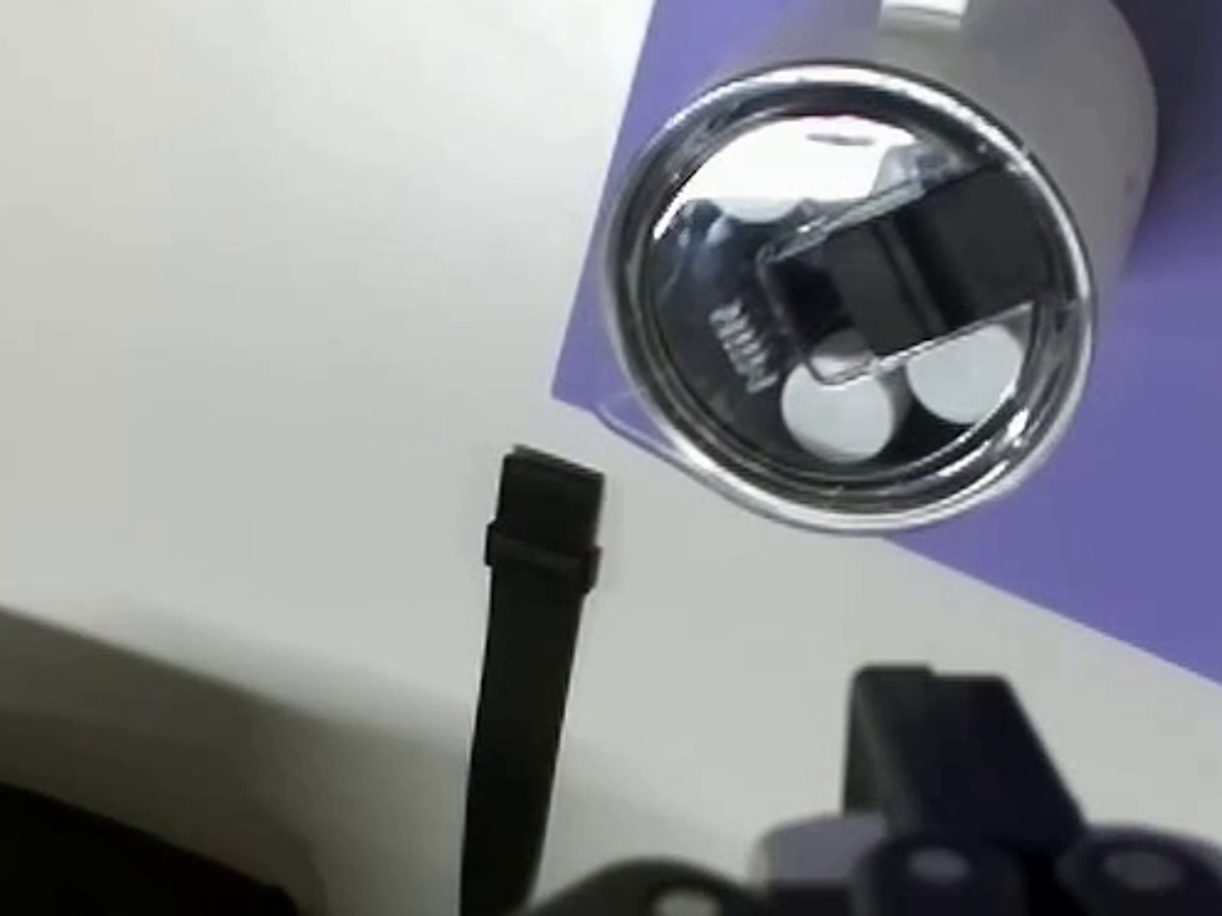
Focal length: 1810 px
the lid est. width = 8 centimetres
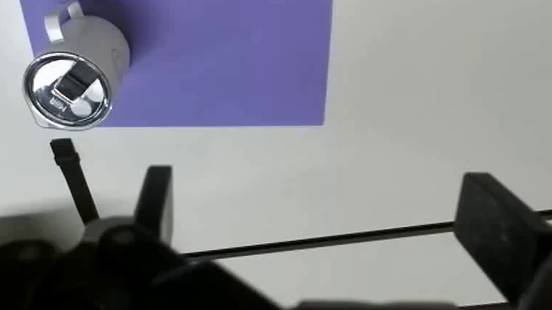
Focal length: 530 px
the mug est. width = 8 centimetres
